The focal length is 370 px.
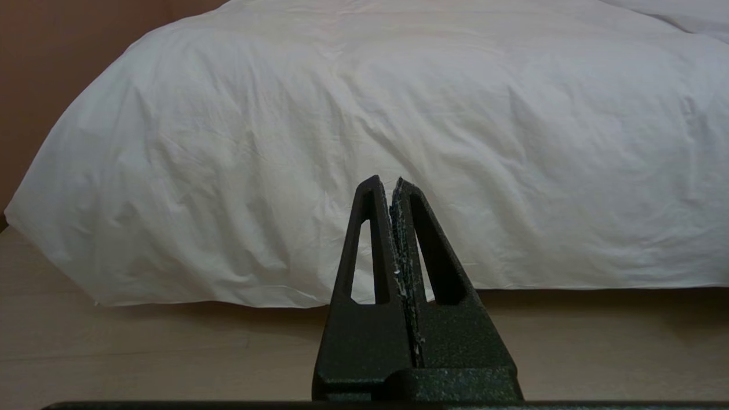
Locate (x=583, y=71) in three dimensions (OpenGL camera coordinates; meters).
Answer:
(0.379, 0.231, -0.650)

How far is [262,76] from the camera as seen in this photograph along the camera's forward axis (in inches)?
24.58

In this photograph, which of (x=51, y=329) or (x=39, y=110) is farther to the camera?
(x=39, y=110)

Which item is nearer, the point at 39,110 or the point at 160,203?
the point at 160,203

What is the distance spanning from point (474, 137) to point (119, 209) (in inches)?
24.63

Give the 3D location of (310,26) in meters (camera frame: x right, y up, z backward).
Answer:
(-0.118, 0.389, -0.820)

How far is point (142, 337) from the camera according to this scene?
890mm

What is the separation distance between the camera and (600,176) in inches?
25.28

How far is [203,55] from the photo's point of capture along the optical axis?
2.138ft

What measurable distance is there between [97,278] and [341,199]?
0.54 meters

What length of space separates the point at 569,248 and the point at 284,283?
1.763 ft

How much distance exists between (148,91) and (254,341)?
0.58 meters

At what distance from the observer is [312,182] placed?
62.5 centimetres

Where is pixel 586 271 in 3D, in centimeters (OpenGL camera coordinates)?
(43.1, -13.0, -72.8)

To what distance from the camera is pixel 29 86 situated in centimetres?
131.6

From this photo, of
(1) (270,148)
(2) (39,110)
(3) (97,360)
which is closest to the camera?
(1) (270,148)

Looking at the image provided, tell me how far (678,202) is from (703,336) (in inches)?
17.47

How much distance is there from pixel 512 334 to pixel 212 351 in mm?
704

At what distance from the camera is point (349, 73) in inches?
24.79

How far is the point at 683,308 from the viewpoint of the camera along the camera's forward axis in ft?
3.06

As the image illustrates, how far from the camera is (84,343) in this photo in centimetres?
87.8

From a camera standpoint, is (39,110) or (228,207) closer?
(228,207)

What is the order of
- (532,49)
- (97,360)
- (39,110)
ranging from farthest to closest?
(39,110) → (97,360) → (532,49)
